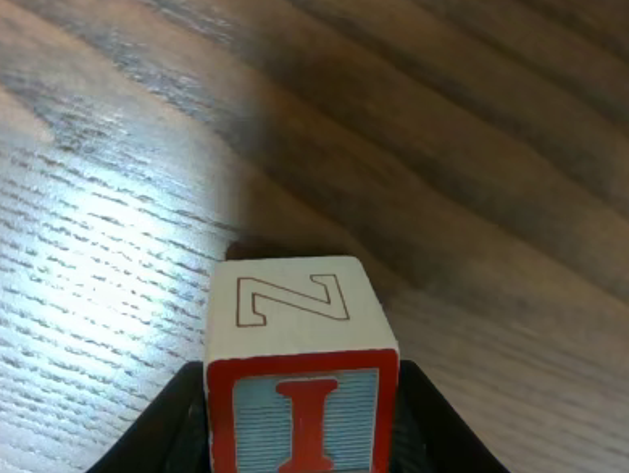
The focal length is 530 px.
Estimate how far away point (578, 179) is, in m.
0.107
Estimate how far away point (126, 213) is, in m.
0.108
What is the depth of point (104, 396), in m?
0.121
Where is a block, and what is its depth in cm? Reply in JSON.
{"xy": [300, 360], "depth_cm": 7.9}
